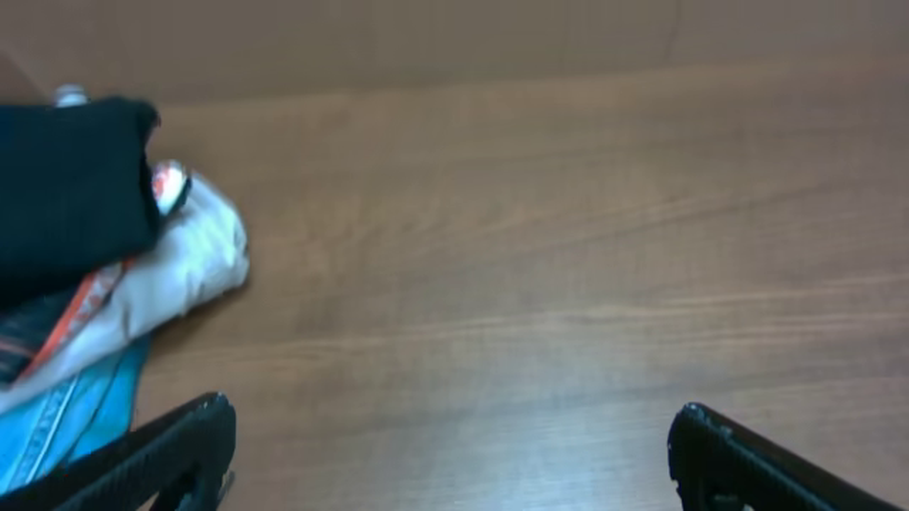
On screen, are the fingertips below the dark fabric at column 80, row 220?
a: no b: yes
b: yes

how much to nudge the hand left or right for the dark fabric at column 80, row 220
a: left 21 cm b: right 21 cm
a: left 21 cm

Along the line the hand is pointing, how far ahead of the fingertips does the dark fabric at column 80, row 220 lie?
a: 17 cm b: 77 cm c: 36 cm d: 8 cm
a: 17 cm

